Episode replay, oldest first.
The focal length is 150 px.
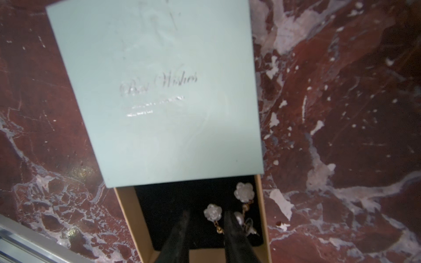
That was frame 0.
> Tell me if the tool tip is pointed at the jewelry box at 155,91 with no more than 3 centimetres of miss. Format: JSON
{"answer": false}
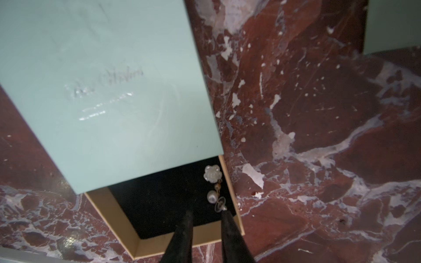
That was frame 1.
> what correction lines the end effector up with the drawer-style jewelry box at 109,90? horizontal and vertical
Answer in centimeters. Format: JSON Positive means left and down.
{"left_cm": 4.6, "down_cm": -7.3}
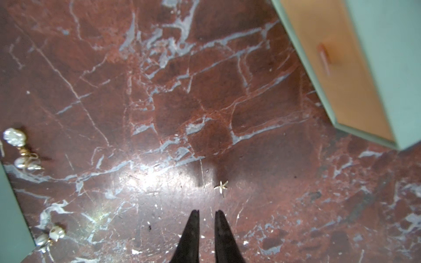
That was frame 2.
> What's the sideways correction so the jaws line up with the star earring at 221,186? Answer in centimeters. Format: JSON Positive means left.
{"left_cm": -1.1}
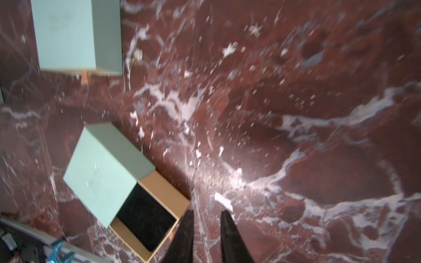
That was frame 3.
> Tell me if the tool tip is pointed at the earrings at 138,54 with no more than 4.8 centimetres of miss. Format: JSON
{"answer": false}
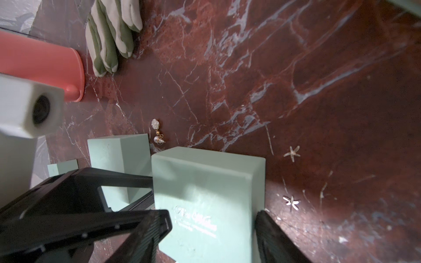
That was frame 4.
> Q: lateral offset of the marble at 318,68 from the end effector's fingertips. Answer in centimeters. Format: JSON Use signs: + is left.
{"left_cm": -6.9}
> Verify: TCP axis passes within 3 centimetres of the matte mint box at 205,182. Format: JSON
{"answer": true}
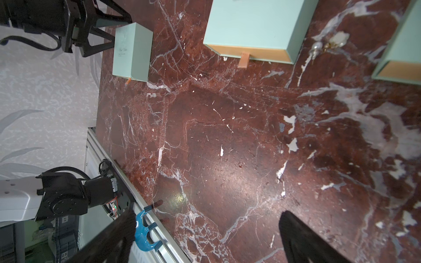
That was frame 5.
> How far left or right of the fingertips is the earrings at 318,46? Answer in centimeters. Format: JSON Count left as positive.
{"left_cm": -9.6}
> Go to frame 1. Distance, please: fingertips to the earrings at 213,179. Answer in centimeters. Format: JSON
{"answer_cm": 2.2}
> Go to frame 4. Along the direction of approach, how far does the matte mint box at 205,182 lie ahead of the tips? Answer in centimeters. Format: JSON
{"answer_cm": 1.6}
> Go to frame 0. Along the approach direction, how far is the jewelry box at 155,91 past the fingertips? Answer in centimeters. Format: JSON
{"answer_cm": 1.0}
